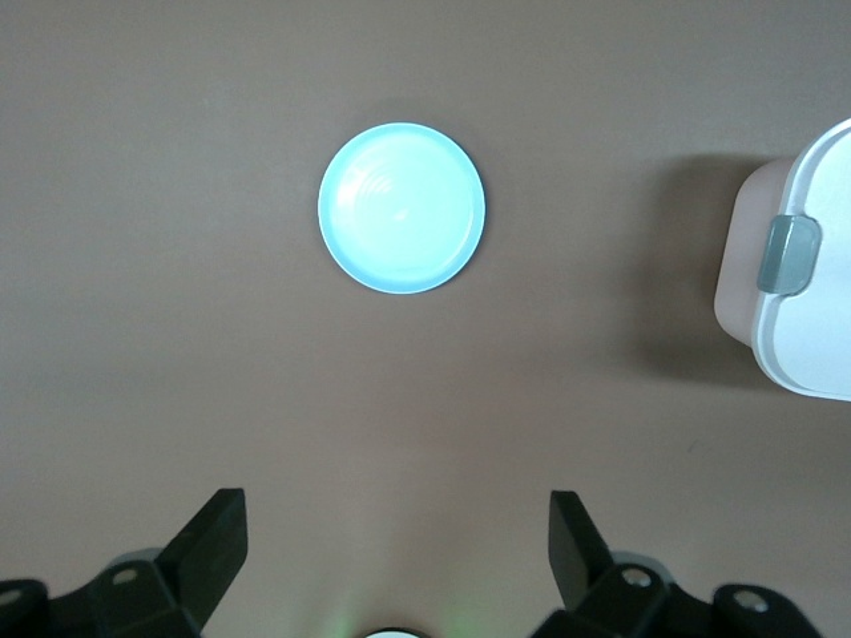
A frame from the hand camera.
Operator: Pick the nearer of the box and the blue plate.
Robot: The box sits closer.
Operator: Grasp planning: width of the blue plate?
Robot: It measures about 0.187 meters.
